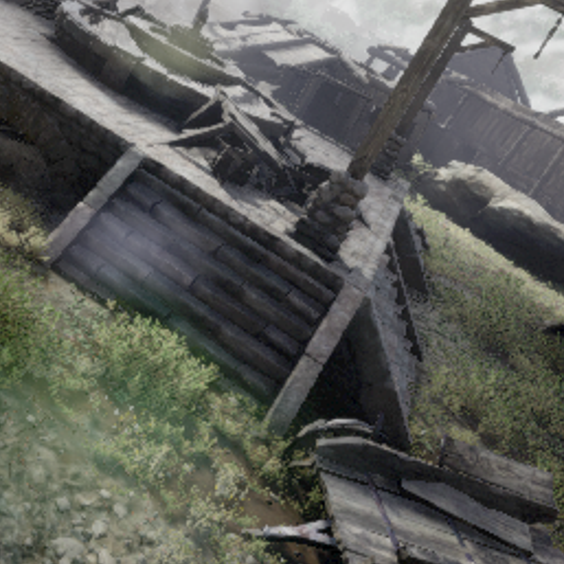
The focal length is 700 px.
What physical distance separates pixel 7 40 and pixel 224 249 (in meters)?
6.29

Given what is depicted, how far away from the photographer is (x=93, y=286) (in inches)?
373

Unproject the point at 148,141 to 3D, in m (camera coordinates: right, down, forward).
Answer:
(-2.22, -2.33, 11.26)

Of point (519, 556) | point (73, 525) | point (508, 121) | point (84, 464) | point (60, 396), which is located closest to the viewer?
point (73, 525)

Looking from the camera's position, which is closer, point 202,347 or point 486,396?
point 202,347

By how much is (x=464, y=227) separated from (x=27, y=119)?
74.5ft

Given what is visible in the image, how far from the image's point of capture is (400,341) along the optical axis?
42.1 ft

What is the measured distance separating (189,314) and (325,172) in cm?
523

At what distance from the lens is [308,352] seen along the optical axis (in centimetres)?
961

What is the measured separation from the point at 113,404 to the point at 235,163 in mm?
4870

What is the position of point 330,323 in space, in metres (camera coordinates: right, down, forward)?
(0.56, 0.45, 9.82)

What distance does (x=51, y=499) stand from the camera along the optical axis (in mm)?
6212

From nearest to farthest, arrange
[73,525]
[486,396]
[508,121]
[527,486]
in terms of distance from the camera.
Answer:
1. [73,525]
2. [527,486]
3. [486,396]
4. [508,121]

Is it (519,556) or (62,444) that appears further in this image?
(519,556)

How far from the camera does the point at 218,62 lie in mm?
16476

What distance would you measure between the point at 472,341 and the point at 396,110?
780 cm

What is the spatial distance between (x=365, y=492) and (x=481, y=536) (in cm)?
138

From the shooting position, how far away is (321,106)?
3271 cm

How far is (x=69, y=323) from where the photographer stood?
8400 millimetres

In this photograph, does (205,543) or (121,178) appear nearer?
(205,543)

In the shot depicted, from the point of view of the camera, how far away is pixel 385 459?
8311 mm

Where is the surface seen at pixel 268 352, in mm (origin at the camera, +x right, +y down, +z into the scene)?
(-245, 832, 9700)

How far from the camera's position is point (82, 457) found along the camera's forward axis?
6.85m
